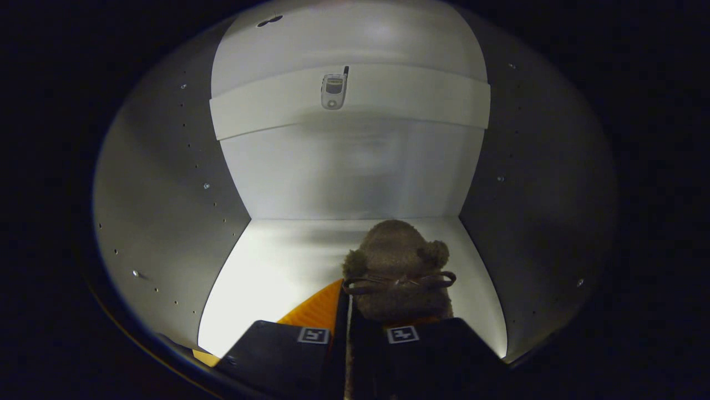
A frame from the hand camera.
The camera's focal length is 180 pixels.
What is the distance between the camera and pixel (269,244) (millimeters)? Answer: Approximately 233 millimeters.
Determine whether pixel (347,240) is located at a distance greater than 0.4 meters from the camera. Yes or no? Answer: No.
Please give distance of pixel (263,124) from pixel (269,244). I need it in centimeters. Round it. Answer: Approximately 18 centimeters.
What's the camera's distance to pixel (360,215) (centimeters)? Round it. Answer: Approximately 26 centimeters.
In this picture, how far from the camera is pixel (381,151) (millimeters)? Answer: Approximately 196 millimeters.
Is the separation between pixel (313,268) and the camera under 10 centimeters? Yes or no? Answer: No.
